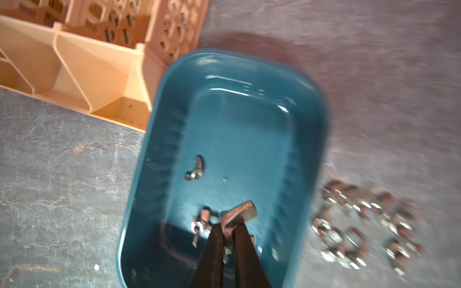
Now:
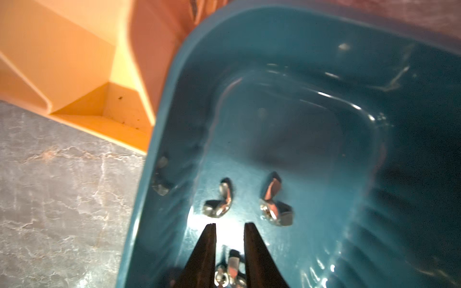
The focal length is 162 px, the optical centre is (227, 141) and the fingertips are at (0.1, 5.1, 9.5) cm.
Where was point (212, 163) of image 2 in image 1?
[190, 144]
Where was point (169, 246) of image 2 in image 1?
[159, 206]
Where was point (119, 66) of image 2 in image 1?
[130, 87]
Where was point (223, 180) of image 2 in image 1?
[197, 156]
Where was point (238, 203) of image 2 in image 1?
[208, 170]
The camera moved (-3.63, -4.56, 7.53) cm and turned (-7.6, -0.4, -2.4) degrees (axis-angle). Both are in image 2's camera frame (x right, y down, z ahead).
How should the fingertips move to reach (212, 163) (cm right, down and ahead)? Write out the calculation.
Match in image 1: (190, 144)
Lens distortion: small
Corrected for the turn = (190, 144) rotated by (7.6, 0.4, 2.4) degrees = (191, 121)
Parallax in y = 121 − 163 = -42 px
Pixels from centre = 121 − 141 = -20 px
Depth = (focal length × move down − pixels from centre × move ahead) / parallax = (162 × (-4.56) − (-20) × 7.53) / (-42) = (-738.72 − (-150.6)) / (-42) = -588.12 / (-42) = 14.0 cm
Right of the camera = (x − centre x) × depth / focal length = (212 − 227) × 14.0 / 162 = -1.3 cm
Down from the camera = (y − centre y) × depth / focal length = (163 − 141) × 14.0 / 162 = 1.9 cm
From the fingertips = (right, down, depth) − fingertips = (-1.3, 1.9, 14.0) − (0.1, 5.1, 9.5) = (-1.4, -3.2, 4.5) cm
Is that point where the fingertips would close? no
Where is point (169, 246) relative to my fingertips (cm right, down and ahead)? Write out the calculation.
Match in image 1: (159, 206)
Lens distortion: small
Corrected for the turn = (159, 206) rotated by (7.6, 0.4, 2.4) degrees = (161, 179)
Parallax in y = 179 − 246 = -67 px
Pixels from centre = 179 − 141 = 38 px
Depth = (focal length × move down − pixels from centre × move ahead) / parallax = (162 × (-4.56) − 38 × 7.53) / (-67) = (-738.72 − 286.14) / (-67) = -1024.86 / (-67) = 15.3 cm
Right of the camera ≈ -5.4 cm
Down from the camera ≈ 9.3 cm
From the fingertips = (right, down, depth) − fingertips = (-5.4, 9.3, 15.3) − (0.1, 5.1, 9.5) = (-5.5, 4.2, 5.8) cm
Is that point where the fingertips would close? no
